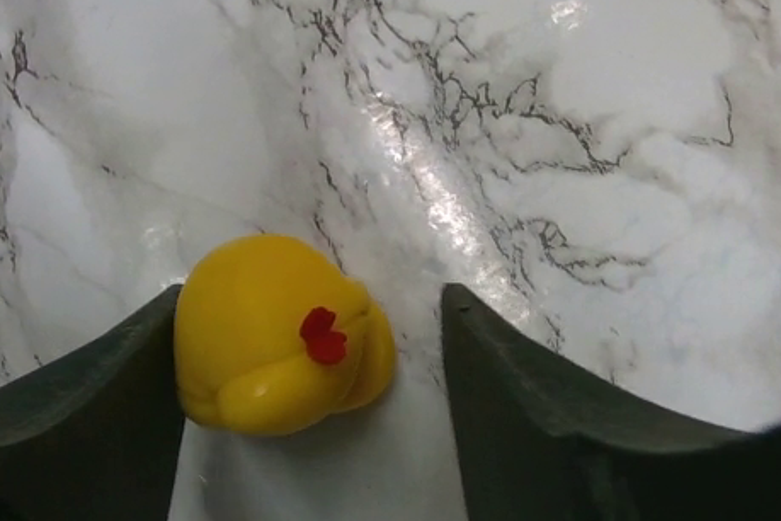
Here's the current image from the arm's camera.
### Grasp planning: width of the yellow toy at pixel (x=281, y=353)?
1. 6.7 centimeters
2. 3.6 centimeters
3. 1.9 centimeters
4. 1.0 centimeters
2

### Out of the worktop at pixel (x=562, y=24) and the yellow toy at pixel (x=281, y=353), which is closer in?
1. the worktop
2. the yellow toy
2

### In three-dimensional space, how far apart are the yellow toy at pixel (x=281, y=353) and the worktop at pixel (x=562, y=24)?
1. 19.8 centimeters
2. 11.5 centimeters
2

